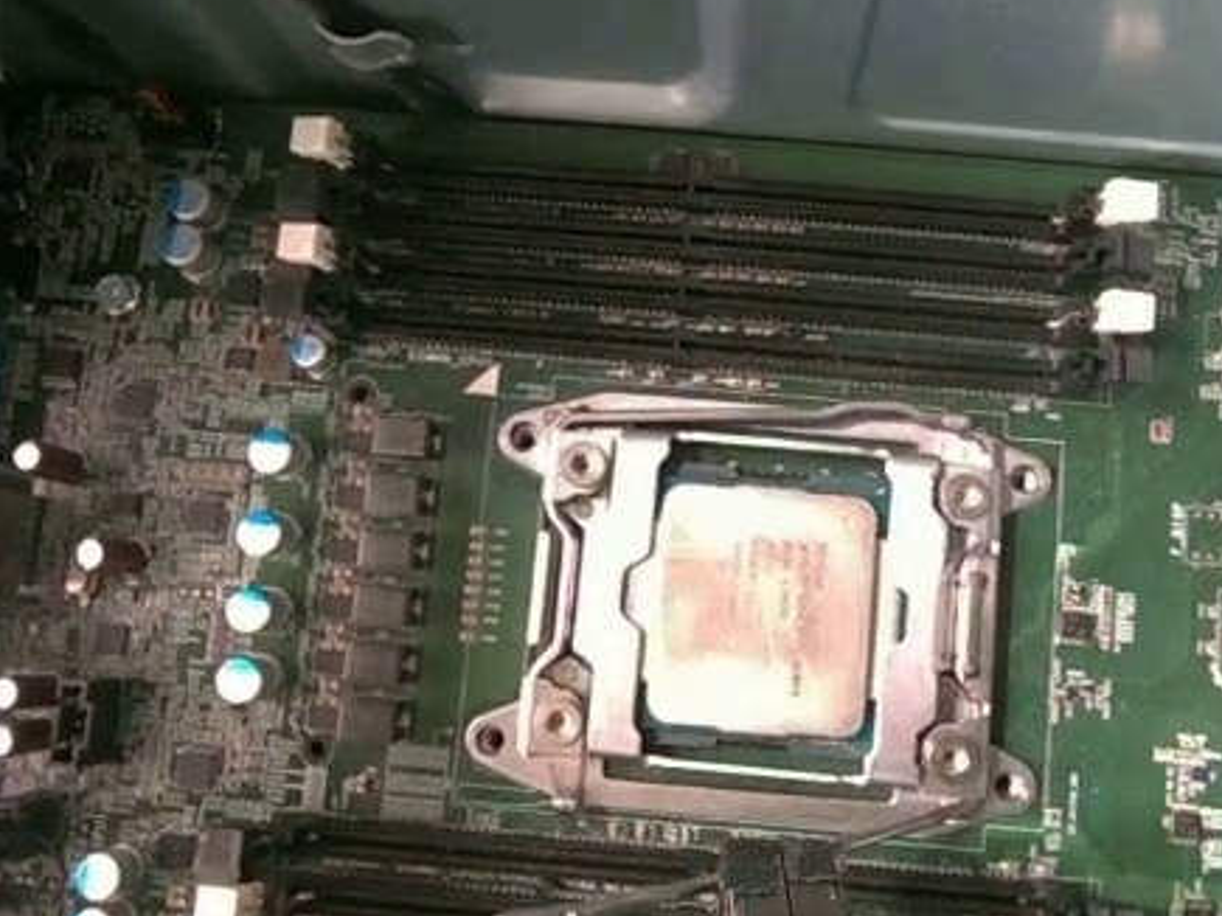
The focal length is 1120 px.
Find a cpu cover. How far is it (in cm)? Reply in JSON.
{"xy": [948, 588], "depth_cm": 20.0}
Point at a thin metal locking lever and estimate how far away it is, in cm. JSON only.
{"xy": [602, 906], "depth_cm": 19.2}
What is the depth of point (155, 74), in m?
0.208
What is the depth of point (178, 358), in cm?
21.3
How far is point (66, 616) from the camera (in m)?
0.206
